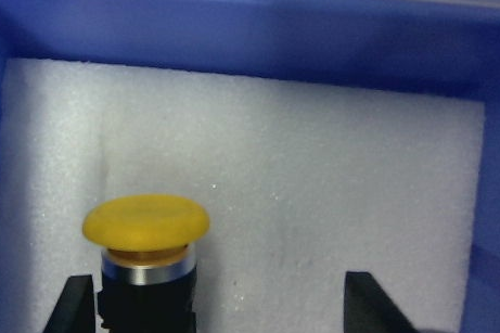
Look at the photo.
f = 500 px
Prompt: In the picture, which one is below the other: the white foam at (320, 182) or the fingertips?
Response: The fingertips appear below the white foam at (320, 182) in the picture.

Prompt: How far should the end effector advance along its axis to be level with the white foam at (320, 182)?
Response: 2.3cm more.

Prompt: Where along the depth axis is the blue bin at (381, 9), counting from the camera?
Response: Estimated at 14.4cm.

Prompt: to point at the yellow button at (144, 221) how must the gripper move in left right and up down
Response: 2.2cm to the left and 2.8cm up, then it's aligned.

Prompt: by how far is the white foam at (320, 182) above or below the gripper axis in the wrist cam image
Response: Around 3.1cm up, I think.

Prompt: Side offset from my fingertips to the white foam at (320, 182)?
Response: About 3.8cm to the right.

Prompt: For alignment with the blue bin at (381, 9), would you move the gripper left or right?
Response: Right, that's it.

